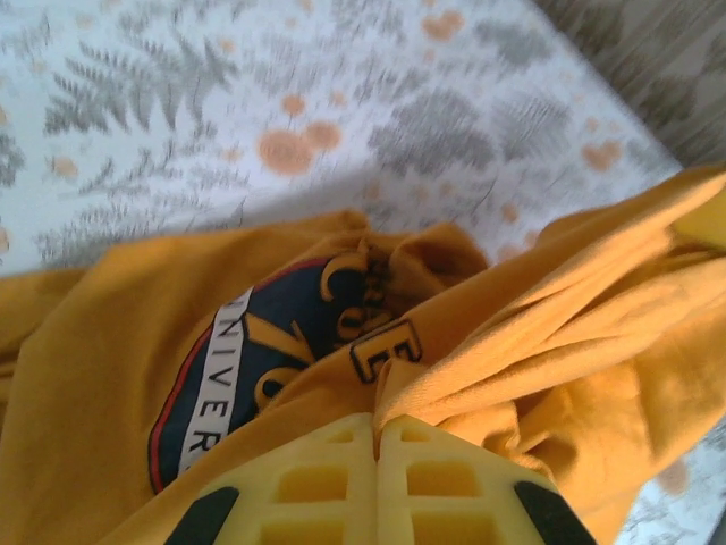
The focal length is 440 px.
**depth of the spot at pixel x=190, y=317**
It's about 0.24 m away.

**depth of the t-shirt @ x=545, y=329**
It's about 0.11 m away.

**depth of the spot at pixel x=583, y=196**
It's about 0.47 m away.

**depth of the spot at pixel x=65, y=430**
It's about 0.20 m away.

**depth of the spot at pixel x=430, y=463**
It's about 0.07 m away.

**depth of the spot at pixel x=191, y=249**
It's about 0.25 m away.

